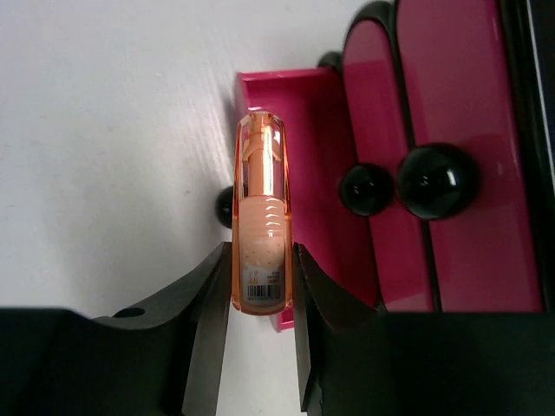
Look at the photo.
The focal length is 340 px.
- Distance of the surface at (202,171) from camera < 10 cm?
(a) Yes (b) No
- b
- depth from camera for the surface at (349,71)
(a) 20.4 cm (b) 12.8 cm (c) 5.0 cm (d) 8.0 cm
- a
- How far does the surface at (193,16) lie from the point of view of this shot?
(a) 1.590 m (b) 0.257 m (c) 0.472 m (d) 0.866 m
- b
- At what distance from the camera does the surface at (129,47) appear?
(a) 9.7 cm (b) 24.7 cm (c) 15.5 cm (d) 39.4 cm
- b
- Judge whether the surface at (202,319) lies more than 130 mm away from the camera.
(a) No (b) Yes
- a
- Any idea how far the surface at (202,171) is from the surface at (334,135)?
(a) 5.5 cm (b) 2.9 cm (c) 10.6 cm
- c
